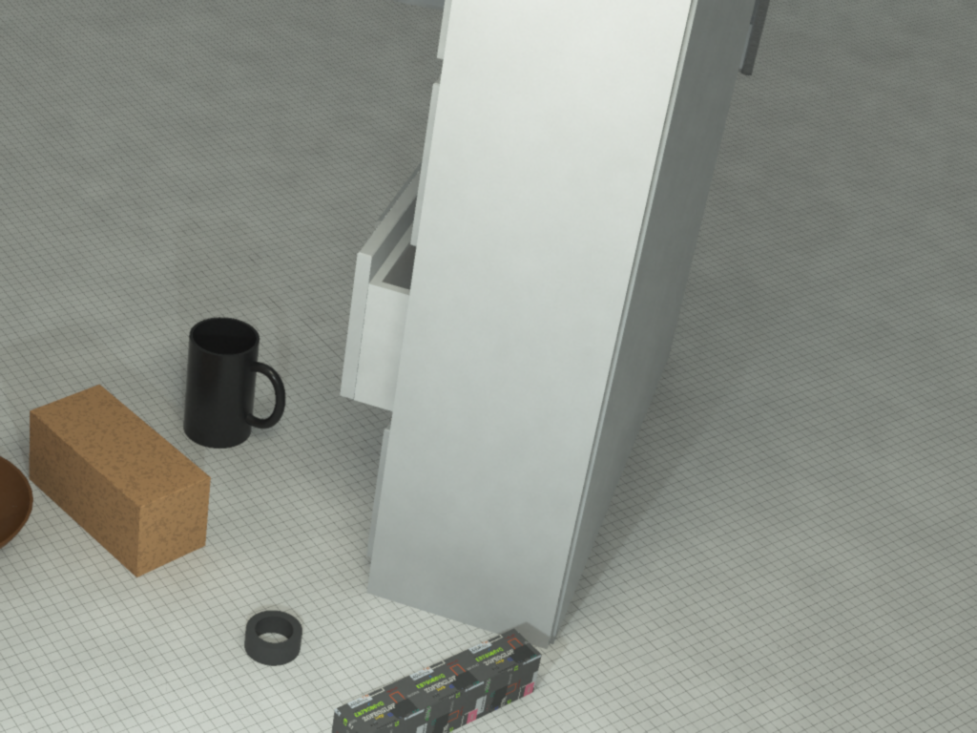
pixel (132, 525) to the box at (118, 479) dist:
4 cm
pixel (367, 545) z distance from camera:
163 cm
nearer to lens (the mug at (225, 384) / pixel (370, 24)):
the mug at (225, 384)
